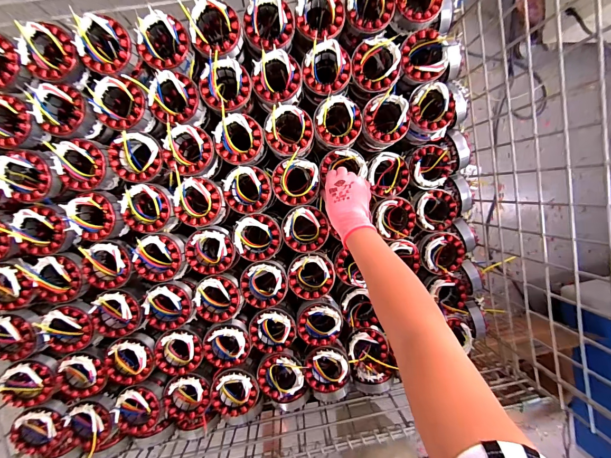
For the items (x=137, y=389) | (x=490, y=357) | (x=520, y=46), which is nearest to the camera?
(x=137, y=389)

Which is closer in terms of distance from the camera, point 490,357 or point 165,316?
point 165,316

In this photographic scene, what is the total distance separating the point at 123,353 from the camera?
58.1cm

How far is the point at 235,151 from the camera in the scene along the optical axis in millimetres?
550

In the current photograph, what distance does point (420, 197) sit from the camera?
23.72 inches

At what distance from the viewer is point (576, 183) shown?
41.06 inches

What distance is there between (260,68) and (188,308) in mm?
442

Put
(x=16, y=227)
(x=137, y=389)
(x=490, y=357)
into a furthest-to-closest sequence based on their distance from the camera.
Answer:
(x=490, y=357) > (x=137, y=389) > (x=16, y=227)

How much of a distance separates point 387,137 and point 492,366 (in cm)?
54.8

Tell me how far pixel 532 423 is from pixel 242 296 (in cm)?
116.5

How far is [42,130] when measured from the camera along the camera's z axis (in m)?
0.497

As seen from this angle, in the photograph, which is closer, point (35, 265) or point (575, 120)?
point (35, 265)

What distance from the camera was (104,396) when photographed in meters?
0.573

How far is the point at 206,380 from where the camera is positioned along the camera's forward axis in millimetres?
581

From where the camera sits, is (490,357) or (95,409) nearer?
(95,409)

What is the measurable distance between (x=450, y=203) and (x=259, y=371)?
50.1cm

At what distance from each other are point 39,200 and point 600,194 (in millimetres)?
1528

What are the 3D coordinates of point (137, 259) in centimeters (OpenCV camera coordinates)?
(-29.8, 5.4, 53.3)

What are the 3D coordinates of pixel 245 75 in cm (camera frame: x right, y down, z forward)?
(-10.3, -26.1, 51.1)

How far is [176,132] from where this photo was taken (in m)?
0.507

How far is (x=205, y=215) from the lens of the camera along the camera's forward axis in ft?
1.746

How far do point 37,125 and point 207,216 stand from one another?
0.303m

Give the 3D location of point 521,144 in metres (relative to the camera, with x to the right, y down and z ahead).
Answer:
(0.715, -0.279, 0.995)
